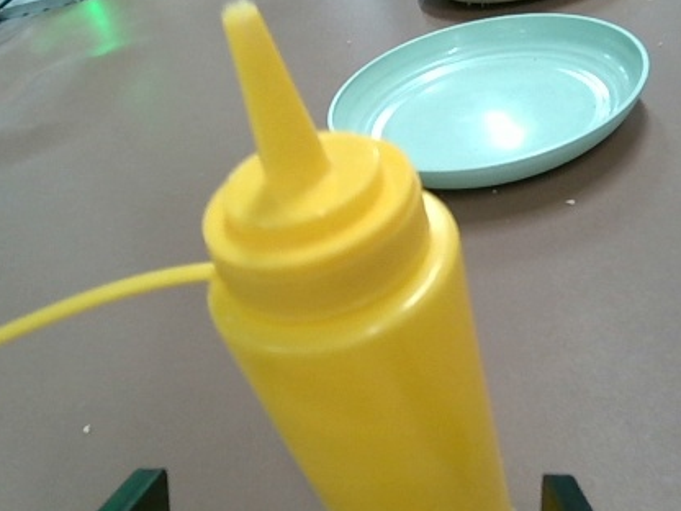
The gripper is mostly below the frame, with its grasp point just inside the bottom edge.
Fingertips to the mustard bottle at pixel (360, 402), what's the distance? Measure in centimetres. 6.8
